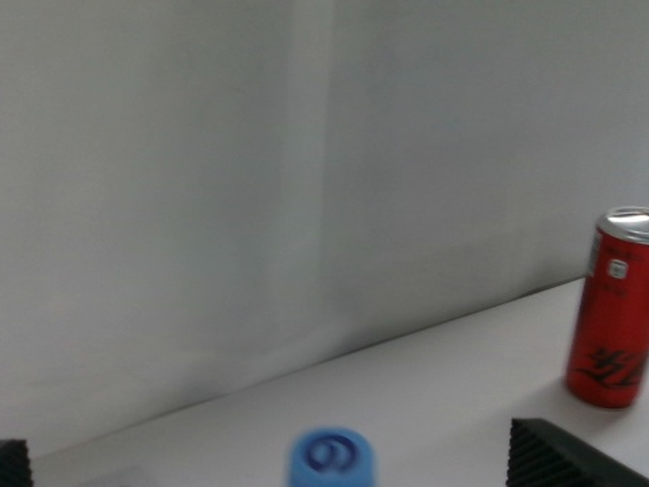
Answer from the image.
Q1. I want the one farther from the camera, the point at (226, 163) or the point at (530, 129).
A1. Of the pair the point at (226, 163) and the point at (530, 129), the one farther out is the point at (530, 129).

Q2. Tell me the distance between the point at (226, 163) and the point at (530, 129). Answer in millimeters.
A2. The Euclidean distance from the point at (226, 163) to the point at (530, 129) measures 274 millimeters.

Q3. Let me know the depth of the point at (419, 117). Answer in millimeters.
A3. The range from the camera to the point at (419, 117) is 449 millimeters.

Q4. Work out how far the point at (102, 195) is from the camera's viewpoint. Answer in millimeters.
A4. The point at (102, 195) is at a depth of 355 millimeters.

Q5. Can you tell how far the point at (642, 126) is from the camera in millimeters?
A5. The point at (642, 126) has a depth from the camera of 603 millimeters.

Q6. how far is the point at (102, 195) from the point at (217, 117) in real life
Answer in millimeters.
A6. Measured point to point, the point at (217, 117) and the point at (102, 195) are 82 millimeters apart.

